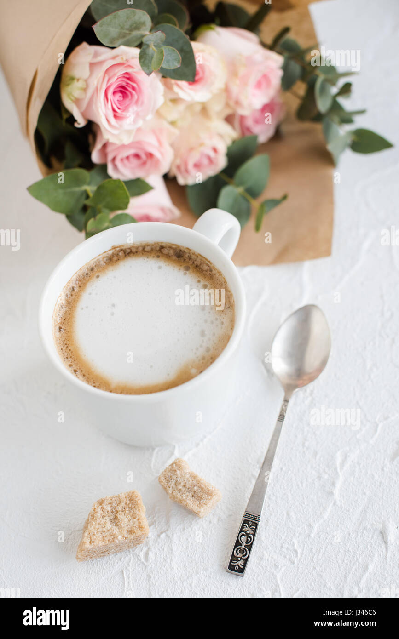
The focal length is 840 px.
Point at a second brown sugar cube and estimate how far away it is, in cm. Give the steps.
Pixel: (188, 488)
Edges: (165, 469), (213, 507)
Apparent size = √((213 - 165)² + (507 - 469)²) = 61 px
True size ≈ 2.8 cm
Depth = focal length · true size / apparent size = 840 · 2.8 / 61 = 38.6 cm
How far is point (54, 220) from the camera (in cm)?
47.8
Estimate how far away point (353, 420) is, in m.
0.408
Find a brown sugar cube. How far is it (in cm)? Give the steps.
Pixel: (113, 526)
Edges: (76, 558), (142, 501)
Apparent size = √((142 - 76)² + (558 - 501)²) = 87 px
True size ≈ 3.8 cm
Depth = focal length · true size / apparent size = 840 · 3.8 / 87 = 36.7 cm
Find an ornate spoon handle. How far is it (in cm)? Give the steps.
Pixel: (254, 504)
Edges: (234, 573), (286, 398)
Apparent size = √((286 - 234)² + (573 - 398)²) = 183 px
True size ≈ 8.1 cm
Depth = focal length · true size / apparent size = 840 · 8.1 / 183 = 37.2 cm
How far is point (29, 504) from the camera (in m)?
0.391
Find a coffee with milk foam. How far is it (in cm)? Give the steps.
Pixel: (143, 317)
Edges: (55, 340), (231, 296)
Apparent size = √((231 - 55)² + (340 - 296)²) = 181 px
True size ≈ 8.2 cm
Depth = focal length · true size / apparent size = 840 · 8.2 / 181 = 38.1 cm
